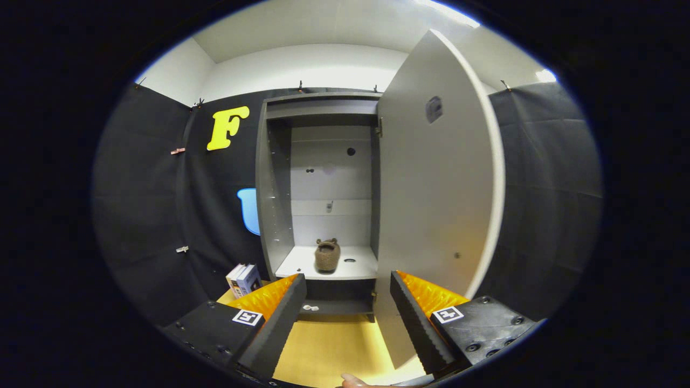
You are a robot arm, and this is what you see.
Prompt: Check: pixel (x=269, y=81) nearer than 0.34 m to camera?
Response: no

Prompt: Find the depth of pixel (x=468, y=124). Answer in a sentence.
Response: Relative to the camera, pixel (x=468, y=124) sits at a depth of 0.128 m.

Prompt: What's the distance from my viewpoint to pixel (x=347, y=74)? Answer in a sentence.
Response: The photo places pixel (x=347, y=74) at a depth of 0.890 m.

